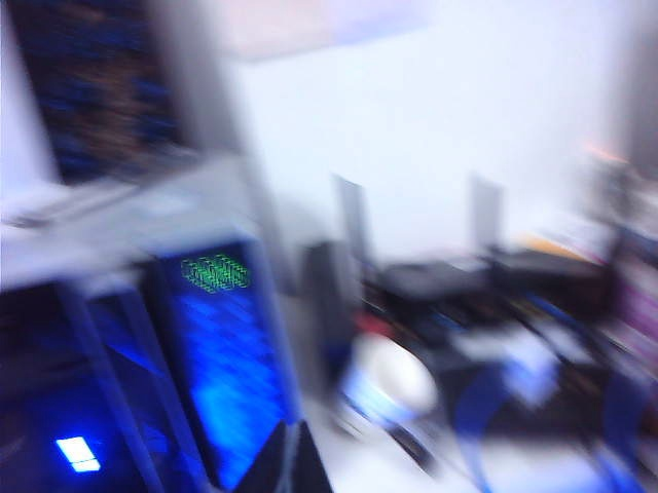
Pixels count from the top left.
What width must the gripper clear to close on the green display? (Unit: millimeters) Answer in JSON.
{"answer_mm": 28}

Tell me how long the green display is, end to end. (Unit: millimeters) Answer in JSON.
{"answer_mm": 45}

